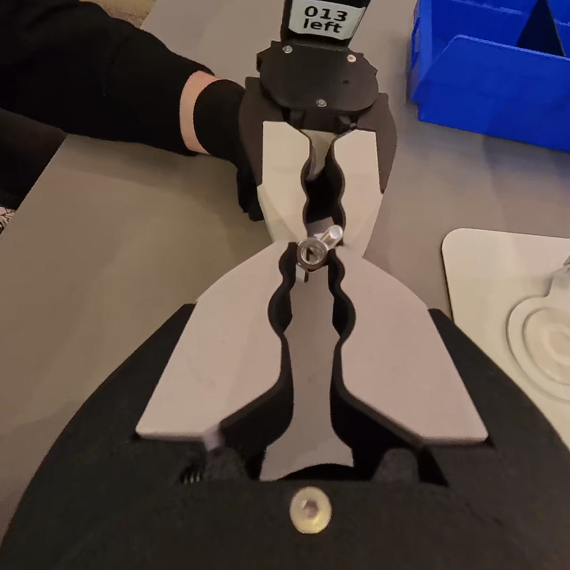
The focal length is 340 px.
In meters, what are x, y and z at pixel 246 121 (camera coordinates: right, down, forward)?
(-0.020, -0.092, 0.191)

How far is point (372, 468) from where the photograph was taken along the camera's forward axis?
0.764 ft

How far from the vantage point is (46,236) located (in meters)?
0.30

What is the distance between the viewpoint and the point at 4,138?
41.7 cm

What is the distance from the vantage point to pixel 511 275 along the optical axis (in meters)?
0.30

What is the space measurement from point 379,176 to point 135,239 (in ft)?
0.70

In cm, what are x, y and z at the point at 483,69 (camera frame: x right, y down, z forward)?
(19.6, -21.1, 31.2)

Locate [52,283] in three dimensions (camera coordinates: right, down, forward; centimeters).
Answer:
(-17.5, -0.2, 28.0)

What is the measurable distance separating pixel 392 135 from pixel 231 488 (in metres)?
0.20

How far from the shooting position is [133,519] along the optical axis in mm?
52

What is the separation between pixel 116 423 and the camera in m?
0.07

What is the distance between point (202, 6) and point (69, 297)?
1.426 ft

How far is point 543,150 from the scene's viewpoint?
0.38 metres

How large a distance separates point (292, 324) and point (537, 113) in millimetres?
348

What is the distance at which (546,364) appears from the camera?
25.7cm

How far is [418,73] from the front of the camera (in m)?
0.35

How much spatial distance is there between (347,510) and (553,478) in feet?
0.12
